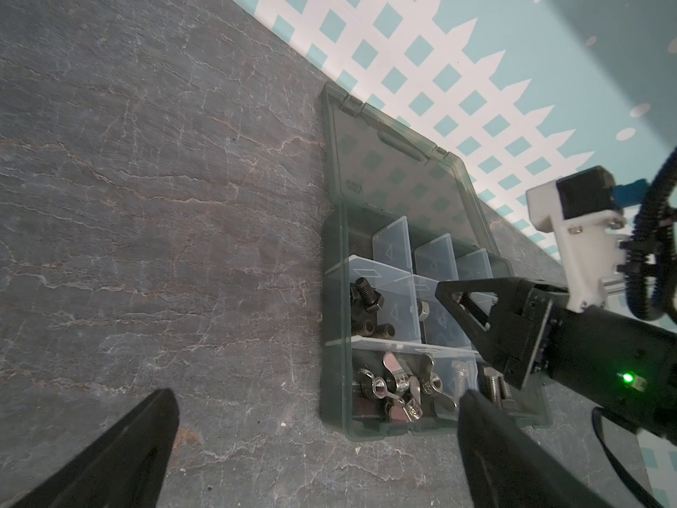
| the lid near (x=389, y=168) lateral position vs fingertips | Right by 11.7 centimetres. |
| the lid near (x=389, y=168) axial distance ahead of gripper | 36.3 centimetres. |
